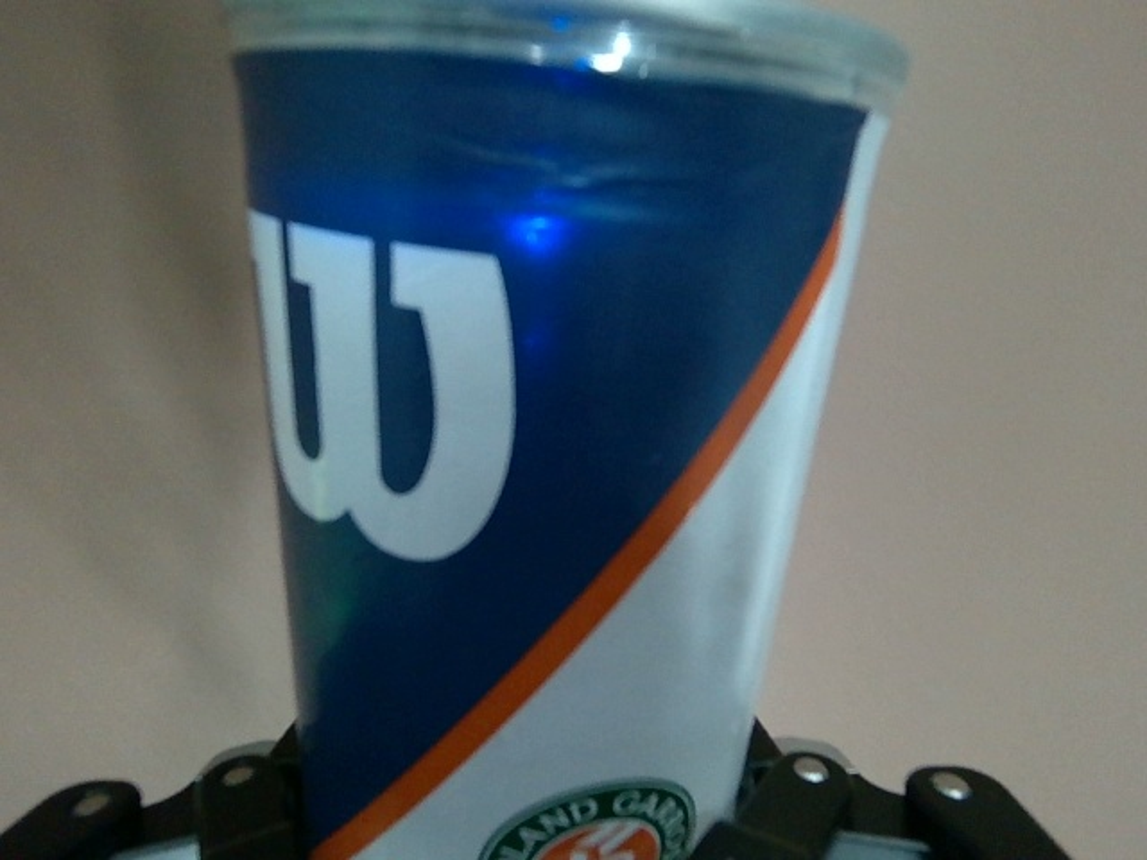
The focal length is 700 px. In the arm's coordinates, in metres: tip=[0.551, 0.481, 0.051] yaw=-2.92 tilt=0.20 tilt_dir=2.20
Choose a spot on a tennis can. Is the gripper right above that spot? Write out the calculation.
Tennis can: at (538, 412)
Where the gripper would land: (527, 582)
Gap right in the picture ≈ 0.001 m
Gap up in the picture ≈ 0.086 m
Picture right, in the arm's axes = (cos(yaw), sin(yaw)) = (cos(-2.92), sin(-2.92)) = (-0.976, -0.220)
Picture up, in the arm's axes = (-sin(yaw), cos(yaw)) = (0.220, -0.976)
Move = gap right × picture right + gap up × picture up = 0.001 × (-0.976, -0.220) + 0.086 × (0.220, -0.976) = (0.018, -0.084) m
New position = tip + move = (0.551, 0.481) + (0.018, -0.084) = (0.569, 0.397) m
Length of the move = √(0.018² + (-0.084)²) = 0.086 m
Lined up (within 0.02 m)? 0.086 ≥ 0.02, so no
